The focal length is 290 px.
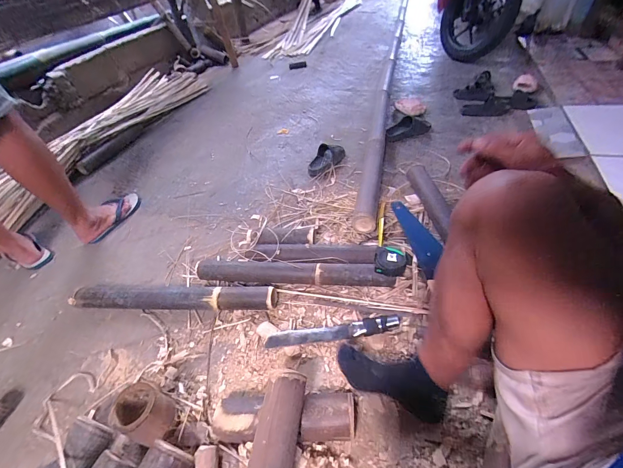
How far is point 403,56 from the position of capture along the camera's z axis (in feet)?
6.704

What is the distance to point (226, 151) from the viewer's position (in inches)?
57.01

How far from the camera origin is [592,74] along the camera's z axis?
1385 millimetres

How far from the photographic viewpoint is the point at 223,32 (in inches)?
80.71

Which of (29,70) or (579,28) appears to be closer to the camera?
(29,70)

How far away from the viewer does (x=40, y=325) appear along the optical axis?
0.868 meters

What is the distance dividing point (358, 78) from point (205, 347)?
181.1 centimetres

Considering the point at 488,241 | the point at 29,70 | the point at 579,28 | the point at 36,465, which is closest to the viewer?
the point at 488,241

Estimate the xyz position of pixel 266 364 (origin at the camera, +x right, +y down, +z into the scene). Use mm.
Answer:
(-108, 311, 703)

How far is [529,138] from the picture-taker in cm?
39.2

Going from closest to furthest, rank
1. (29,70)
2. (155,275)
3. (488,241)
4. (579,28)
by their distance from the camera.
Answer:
(488,241) < (155,275) < (29,70) < (579,28)

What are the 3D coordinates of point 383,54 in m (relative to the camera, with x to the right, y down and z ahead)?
(0.510, -1.268, 2.079)

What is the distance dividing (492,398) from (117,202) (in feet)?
4.573

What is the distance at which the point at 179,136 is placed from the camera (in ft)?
5.451

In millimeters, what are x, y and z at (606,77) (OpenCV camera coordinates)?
(1336, -706, 1334)

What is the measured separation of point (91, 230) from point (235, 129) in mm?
838

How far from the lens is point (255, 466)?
0.484 meters

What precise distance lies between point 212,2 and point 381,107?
1347 millimetres

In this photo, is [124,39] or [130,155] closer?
[130,155]

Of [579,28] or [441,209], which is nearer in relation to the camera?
[441,209]

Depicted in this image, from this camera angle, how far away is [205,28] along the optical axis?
202.7cm

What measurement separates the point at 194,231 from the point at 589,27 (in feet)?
7.824

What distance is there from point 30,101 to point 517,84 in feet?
8.105
